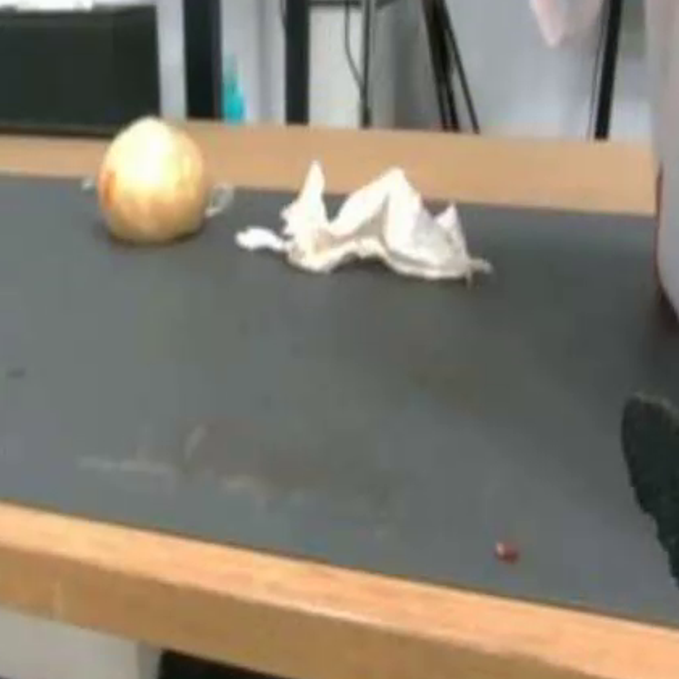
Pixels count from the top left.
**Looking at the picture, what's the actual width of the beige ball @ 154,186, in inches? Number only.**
2.9

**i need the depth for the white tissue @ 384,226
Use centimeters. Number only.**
48.6

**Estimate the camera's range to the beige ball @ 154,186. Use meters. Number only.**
0.513

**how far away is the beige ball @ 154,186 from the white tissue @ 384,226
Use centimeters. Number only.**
15.1

